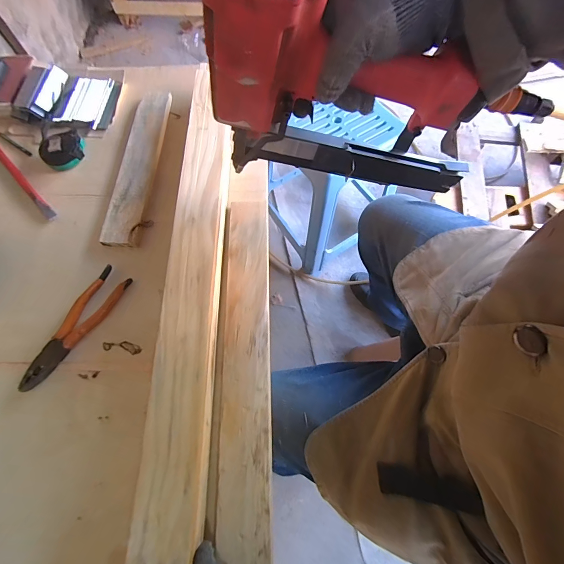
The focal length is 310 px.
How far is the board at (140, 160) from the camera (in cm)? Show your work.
Edge pixels: (160, 92), (116, 245)
Physical span across the view ≈ 29.1 cm
Span in pixels = sqrt((160 - 116)^2 + (245 - 92)^2) = 159 px
Depth = focal length * physical span / span in pixels = 310 * 29.1 / 159 = 56.7 cm
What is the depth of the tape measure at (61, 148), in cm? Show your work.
Edge pixels: (38, 151), (84, 151)
Physical span across the view ≈ 8.5 cm
Span in pixels = 84 - 38 = 46 px
Depth = focal length * physical span / span in pixels = 310 * 8.5 / 46 = 57.3 cm
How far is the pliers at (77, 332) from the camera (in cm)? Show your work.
Edge pixels: (128, 278), (26, 392)
Physical span across the view ≈ 22.6 cm
Span in pixels = sqrt((128 - 26)^2 + (392 - 278)^2) = 153 px
Depth = focal length * physical span / span in pixels = 310 * 22.6 / 153 = 45.8 cm
